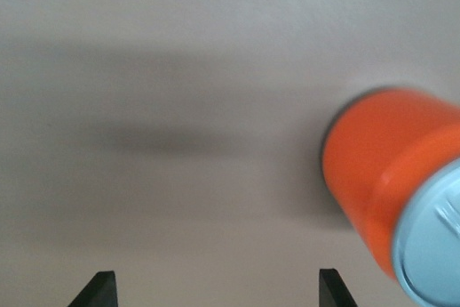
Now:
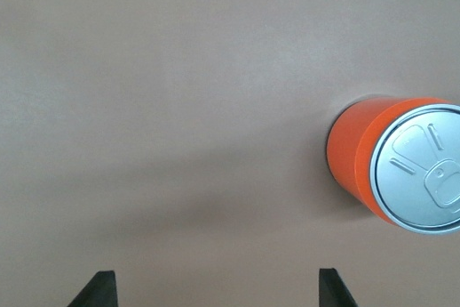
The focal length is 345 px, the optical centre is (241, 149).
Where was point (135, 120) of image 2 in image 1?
[65, 26]
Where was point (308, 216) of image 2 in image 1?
[276, 214]
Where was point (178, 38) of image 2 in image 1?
out of view
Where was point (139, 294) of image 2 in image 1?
[39, 256]
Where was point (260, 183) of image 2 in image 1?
[226, 160]
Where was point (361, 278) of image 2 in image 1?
[316, 293]
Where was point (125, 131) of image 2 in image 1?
[47, 39]
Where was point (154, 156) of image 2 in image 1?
[86, 87]
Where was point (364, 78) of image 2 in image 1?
[406, 57]
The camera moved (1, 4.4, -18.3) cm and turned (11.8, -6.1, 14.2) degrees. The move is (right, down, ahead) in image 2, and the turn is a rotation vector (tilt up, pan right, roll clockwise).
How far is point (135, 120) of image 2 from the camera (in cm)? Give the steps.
Same point in image 1: (65, 26)
Lens distortion: small
With the camera's turn undone = (65, 26) rotated by (-11.8, 6.1, -14.2) degrees = (100, 143)
Shift in x = 100 - 135 = -35 px
Pixels from centre = 100 - 241 = -141 px
Depth = (focal length · move right - pixels from centre · move ahead) / shift = (345 · 1 - (-141) · (-18.3)) / (-35) = (345 - 2580.3) / (-35) = -2235.3 / (-35) = 63.9 cm
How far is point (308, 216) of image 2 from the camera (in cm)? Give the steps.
Same point in image 1: (276, 214)
Lens distortion: small
With the camera's turn undone = (276, 214) rotated by (-11.8, 6.1, -14.2) degrees = (342, 277)
Shift in y = 277 - 216 = 61 px
Pixels from centre = 277 - 149 = 128 px
Depth = (focal length · move down - pixels from centre · move ahead) / shift = (345 · 4.4 - 128 · (-18.3)) / 61 = (1518 - (-2342.4)) / 61 = 3860.4 / 61 = 63.3 cm
